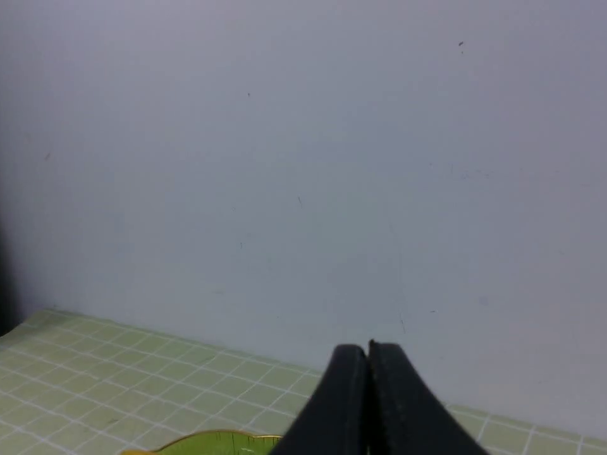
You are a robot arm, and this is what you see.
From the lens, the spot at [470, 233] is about 53 centimetres away.
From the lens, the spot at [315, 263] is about 63 centimetres away.
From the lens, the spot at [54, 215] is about 80 centimetres away.
